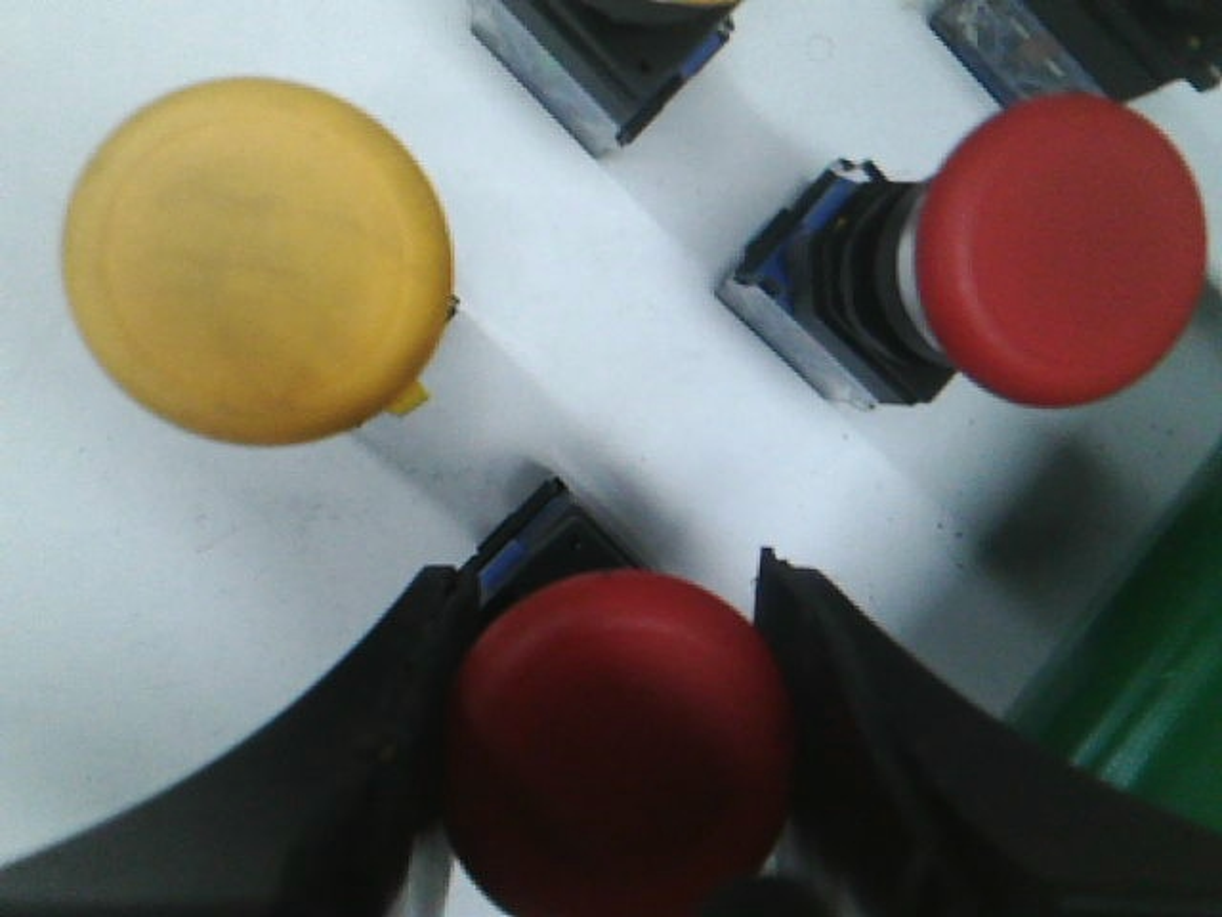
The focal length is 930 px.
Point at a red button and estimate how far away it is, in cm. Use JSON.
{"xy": [1062, 256], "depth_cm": 11.1}
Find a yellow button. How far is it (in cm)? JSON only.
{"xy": [260, 266], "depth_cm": 9.4}
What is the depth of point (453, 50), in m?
0.169
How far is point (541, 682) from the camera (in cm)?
9.9
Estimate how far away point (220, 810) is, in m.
0.068
